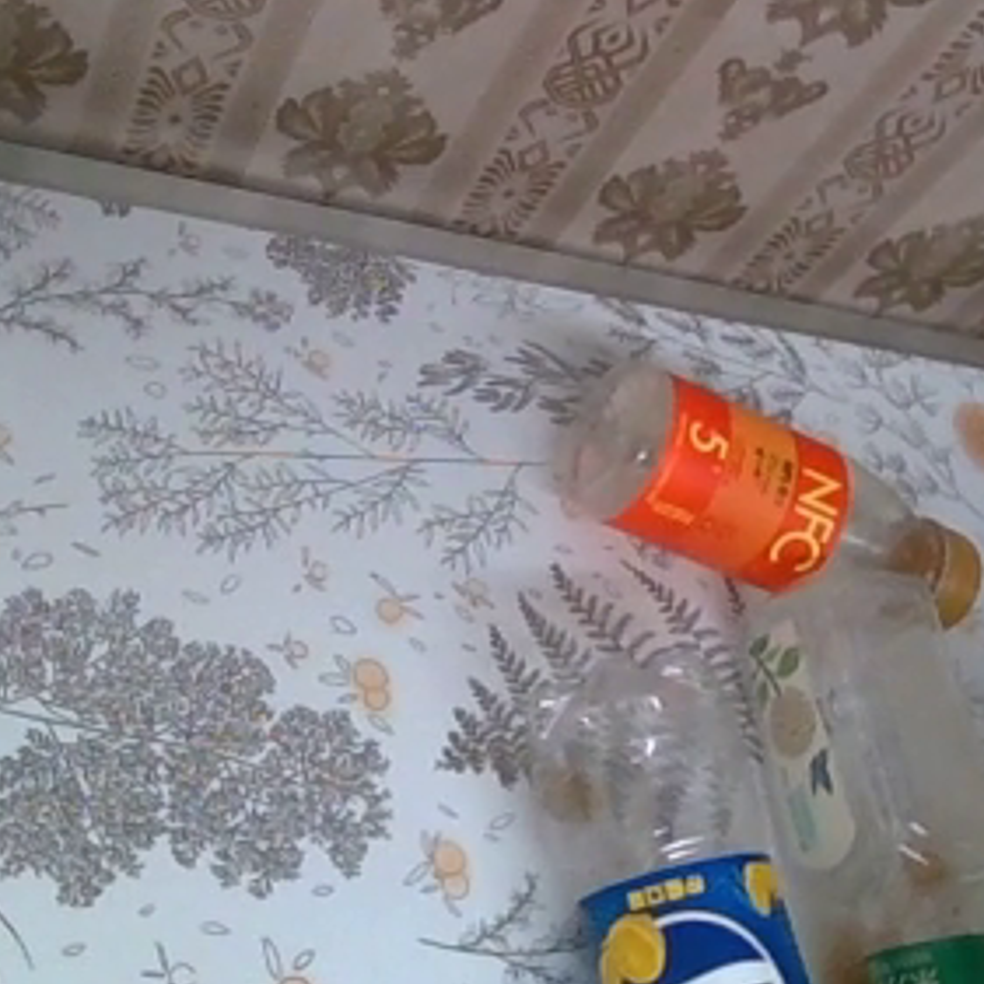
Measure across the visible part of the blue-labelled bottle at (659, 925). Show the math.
True span ≈ 5.4 cm
Opposite edges: (593, 942), (779, 895)
Span in pixels = sqrt((779 - 593)^2 + (942 - 895)^2) = 192 px
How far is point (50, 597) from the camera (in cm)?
40.6
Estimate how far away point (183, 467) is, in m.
0.45
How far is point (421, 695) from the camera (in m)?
0.43
